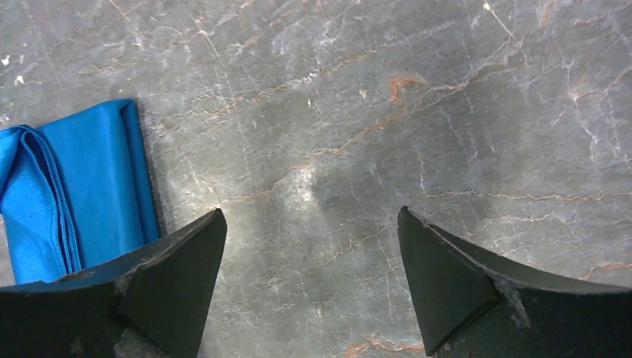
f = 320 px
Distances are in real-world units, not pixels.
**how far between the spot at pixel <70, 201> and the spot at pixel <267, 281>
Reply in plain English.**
The straight-line distance between the spot at pixel <70, 201> and the spot at pixel <267, 281> is 178 mm.

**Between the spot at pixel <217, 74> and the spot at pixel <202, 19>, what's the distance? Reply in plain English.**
Taking depth into account, the spot at pixel <217, 74> and the spot at pixel <202, 19> are 39 mm apart.

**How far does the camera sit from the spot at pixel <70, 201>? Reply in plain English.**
The depth of the spot at pixel <70, 201> is 259 mm.

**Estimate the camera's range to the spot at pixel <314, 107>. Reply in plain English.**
The z-distance from the camera to the spot at pixel <314, 107> is 195 mm.

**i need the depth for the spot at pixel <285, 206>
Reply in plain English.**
In camera coordinates, the spot at pixel <285, 206> has a depth of 208 mm.

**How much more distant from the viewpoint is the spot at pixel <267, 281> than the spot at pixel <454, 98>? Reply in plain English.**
The camera's distance to the spot at pixel <267, 281> is greater than its distance to the spot at pixel <454, 98> by 51 mm.

